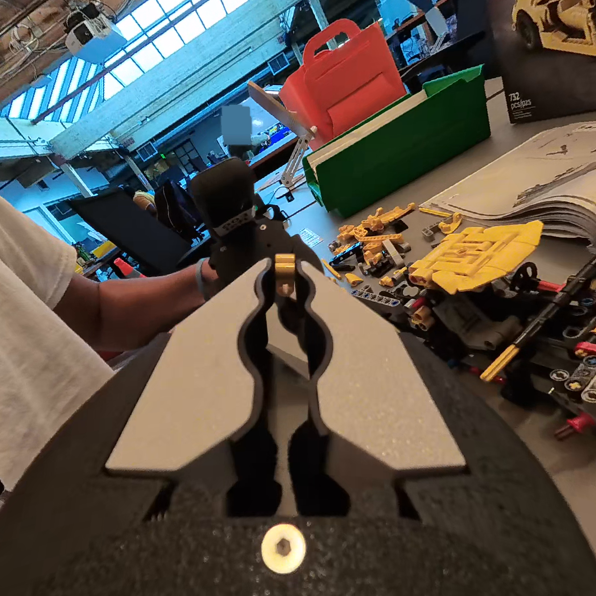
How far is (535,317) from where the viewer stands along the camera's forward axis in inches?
7.12

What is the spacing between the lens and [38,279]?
377mm

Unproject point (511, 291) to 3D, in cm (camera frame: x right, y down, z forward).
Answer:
(12.5, -0.3, 21.4)

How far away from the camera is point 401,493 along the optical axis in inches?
2.41

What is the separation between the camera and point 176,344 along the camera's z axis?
0.091m

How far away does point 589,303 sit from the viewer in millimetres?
181

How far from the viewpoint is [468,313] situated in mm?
231

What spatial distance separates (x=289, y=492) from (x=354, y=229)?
0.364 metres

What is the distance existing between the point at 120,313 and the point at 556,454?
0.461 meters

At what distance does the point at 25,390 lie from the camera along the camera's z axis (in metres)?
0.276

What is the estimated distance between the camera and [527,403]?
0.614 feet

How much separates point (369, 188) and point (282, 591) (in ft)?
1.953

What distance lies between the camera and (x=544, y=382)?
186 mm

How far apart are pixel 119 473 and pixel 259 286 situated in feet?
0.216

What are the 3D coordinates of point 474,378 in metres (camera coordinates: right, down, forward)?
(0.107, 0.049, 0.221)

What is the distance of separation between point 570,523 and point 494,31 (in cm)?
65.2

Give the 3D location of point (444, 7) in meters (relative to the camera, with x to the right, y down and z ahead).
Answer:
(1.305, -2.606, 3.295)
